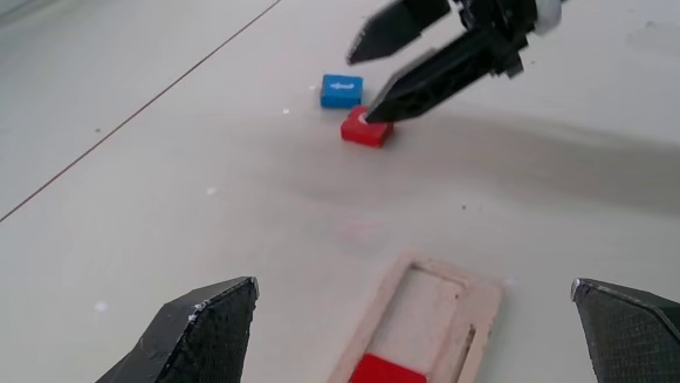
The blue block measures 3.0 centimeters across.
Seen from the camera, the blue block lies at a depth of 33.7 centimeters.
